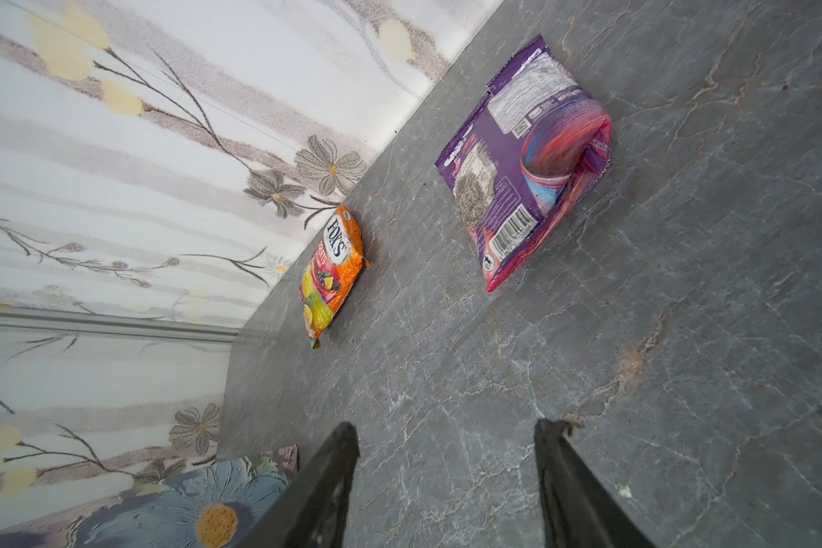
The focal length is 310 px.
The gripper is lined up with the purple pkt at (523,160) once it moves five centimetres to the right and five centimetres up.
